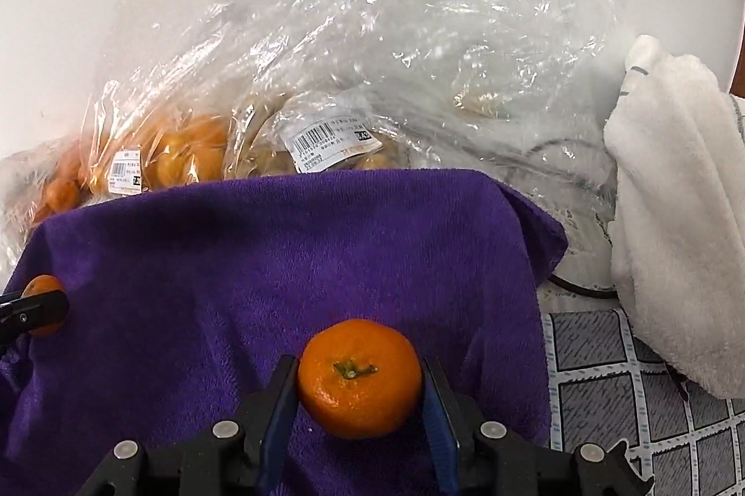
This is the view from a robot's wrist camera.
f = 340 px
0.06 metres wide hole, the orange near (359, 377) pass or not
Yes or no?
yes
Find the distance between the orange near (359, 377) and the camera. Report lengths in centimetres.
approximately 9.7 centimetres
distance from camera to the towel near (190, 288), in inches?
approximately 6.7 inches
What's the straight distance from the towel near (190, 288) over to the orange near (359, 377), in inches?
approximately 4.7 inches
